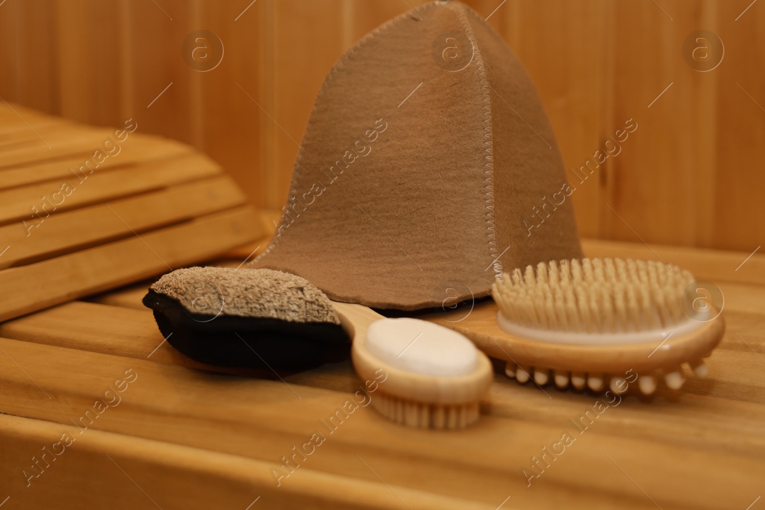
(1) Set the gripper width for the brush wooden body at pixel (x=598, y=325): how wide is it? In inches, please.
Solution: 3.3 inches, roughly.
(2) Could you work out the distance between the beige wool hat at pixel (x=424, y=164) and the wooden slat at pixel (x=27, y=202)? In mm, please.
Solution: roughly 355 millimeters
